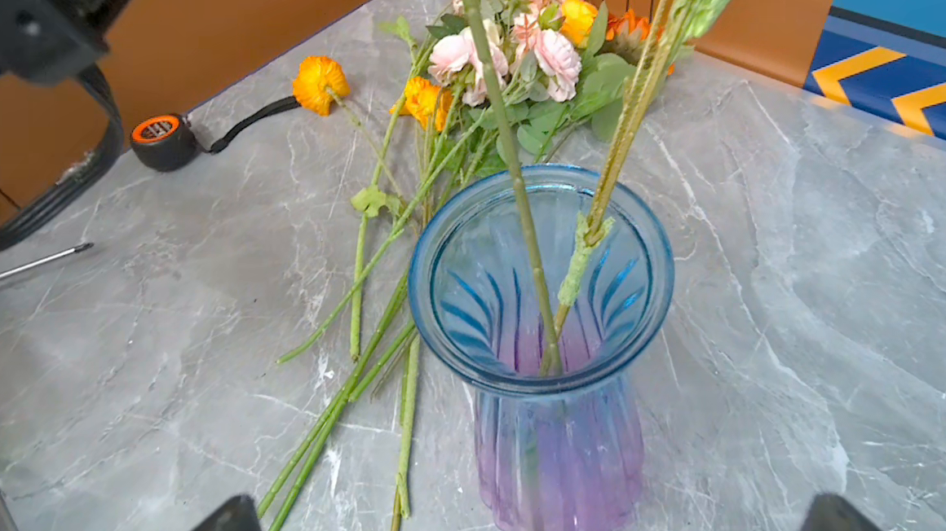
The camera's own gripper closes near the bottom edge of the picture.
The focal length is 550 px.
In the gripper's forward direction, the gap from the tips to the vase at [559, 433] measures 11cm.
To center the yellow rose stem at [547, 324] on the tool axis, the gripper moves 1cm right and 7cm down.
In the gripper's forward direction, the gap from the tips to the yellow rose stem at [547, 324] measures 14cm.
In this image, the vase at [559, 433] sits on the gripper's right.
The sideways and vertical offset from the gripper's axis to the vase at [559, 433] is 1cm right and 10cm down.
